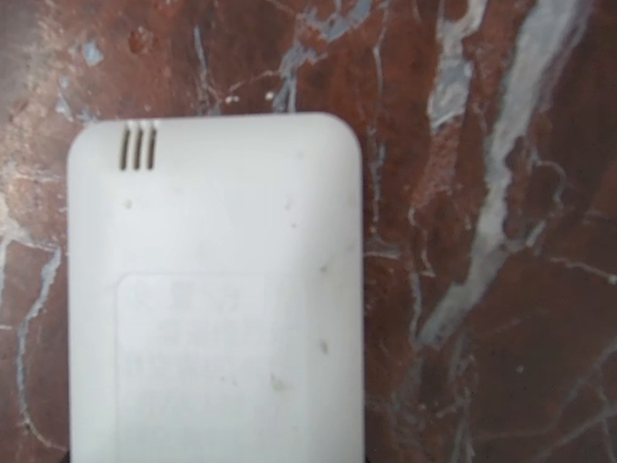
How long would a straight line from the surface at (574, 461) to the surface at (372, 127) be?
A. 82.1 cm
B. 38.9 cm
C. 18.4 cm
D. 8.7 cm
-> D. 8.7 cm
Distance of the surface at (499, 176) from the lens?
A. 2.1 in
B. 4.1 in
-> B. 4.1 in
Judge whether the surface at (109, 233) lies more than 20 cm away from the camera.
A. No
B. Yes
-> A. No
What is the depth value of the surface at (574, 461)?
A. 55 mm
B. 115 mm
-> B. 115 mm
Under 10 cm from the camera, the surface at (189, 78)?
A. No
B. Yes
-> B. Yes
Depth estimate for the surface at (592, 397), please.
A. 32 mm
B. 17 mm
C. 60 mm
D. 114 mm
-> D. 114 mm
